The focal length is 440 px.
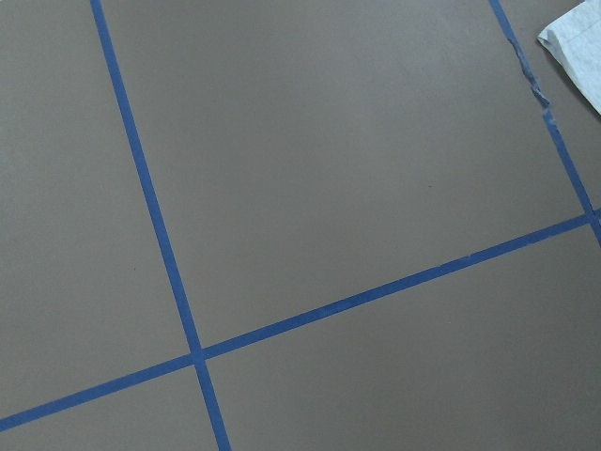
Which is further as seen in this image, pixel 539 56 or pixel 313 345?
pixel 539 56

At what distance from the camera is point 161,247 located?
405mm

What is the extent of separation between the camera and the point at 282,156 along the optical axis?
1.396 feet

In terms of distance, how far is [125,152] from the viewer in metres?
0.420

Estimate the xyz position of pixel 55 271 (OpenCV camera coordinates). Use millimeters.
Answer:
(-223, 39, 398)

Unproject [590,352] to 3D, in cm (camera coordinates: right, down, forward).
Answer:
(27.0, 11.6, 40.5)

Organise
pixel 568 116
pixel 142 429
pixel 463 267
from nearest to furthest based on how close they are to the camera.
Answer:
1. pixel 142 429
2. pixel 463 267
3. pixel 568 116

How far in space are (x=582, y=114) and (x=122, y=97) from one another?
0.466 meters

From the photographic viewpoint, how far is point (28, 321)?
0.389m

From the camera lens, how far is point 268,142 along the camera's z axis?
0.427 m

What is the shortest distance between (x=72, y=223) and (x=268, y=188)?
18.4cm

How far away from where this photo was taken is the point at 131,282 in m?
0.399

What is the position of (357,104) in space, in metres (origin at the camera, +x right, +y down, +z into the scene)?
(0.057, -0.124, 0.438)

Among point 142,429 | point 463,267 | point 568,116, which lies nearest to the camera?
point 142,429

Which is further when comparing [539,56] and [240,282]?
[539,56]

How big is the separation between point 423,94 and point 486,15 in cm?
11.7

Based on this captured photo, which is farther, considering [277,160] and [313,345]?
[277,160]

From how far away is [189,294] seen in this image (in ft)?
1.309

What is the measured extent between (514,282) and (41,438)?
44.6cm

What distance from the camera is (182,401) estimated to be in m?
0.383

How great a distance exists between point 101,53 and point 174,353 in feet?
0.996

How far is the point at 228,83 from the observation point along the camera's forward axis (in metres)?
0.436

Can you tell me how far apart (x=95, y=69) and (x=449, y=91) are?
1.168 feet
